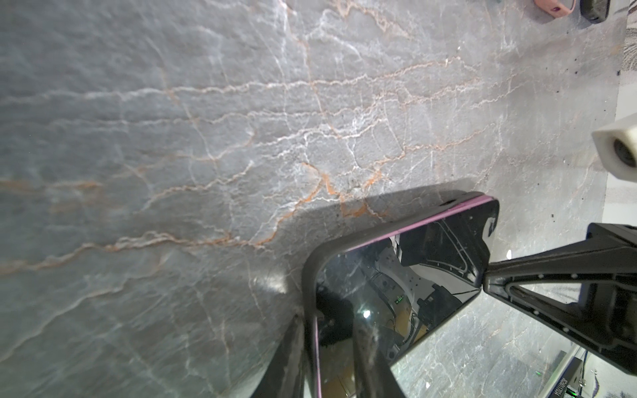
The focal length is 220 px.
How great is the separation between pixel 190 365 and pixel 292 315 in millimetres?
38

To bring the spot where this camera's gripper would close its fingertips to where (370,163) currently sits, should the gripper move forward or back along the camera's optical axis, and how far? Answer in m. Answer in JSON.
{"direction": "forward", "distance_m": 0.017}

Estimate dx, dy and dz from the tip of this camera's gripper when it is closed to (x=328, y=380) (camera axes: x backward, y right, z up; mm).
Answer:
(-2, 2, -23)

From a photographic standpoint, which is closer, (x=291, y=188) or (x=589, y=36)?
(x=291, y=188)

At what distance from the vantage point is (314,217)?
0.10 metres

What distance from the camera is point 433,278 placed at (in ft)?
0.41

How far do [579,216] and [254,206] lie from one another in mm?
486

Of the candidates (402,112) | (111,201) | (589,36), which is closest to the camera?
(111,201)

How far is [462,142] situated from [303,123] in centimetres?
12.0

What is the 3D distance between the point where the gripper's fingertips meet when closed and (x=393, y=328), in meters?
0.04

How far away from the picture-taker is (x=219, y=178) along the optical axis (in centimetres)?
7.7

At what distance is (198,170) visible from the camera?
7.3cm

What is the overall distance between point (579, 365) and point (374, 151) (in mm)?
577

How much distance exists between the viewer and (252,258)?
0.09 meters

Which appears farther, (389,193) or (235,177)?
(389,193)

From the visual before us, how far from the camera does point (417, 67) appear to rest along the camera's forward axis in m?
0.12

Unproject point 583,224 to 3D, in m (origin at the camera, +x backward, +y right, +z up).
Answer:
(-0.358, 0.416, -0.043)

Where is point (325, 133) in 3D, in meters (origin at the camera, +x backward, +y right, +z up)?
(-0.097, 0.000, 0.026)

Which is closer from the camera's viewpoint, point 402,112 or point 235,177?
point 235,177

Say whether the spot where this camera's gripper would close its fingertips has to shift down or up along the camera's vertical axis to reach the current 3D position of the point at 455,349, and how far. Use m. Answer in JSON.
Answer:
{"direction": "down", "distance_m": 0.061}

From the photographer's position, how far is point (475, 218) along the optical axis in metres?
0.14

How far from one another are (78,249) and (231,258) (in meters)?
0.04

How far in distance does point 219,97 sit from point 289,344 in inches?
3.17

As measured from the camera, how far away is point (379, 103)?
0.11m

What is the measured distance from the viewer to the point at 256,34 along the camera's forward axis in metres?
0.08

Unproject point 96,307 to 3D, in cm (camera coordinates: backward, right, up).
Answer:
(-6.3, -6.5, -3.0)

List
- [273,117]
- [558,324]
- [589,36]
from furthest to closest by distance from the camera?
[589,36], [558,324], [273,117]
